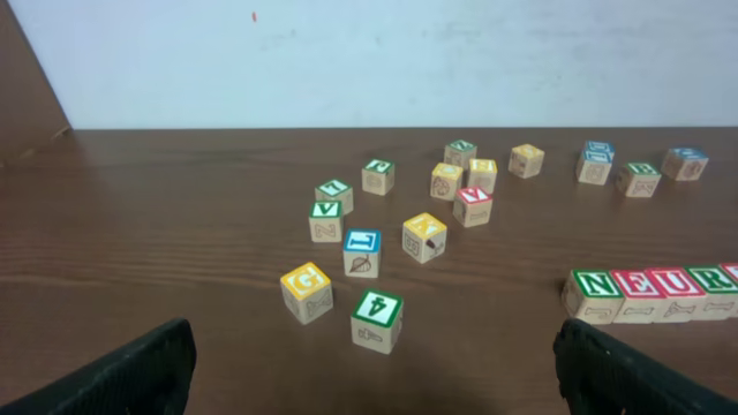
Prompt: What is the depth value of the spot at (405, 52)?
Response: 21.6 in

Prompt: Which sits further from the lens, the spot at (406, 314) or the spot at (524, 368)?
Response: the spot at (406, 314)

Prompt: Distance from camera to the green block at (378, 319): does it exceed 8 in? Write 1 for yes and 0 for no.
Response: 1

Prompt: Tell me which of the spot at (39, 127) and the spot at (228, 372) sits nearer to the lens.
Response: the spot at (228, 372)

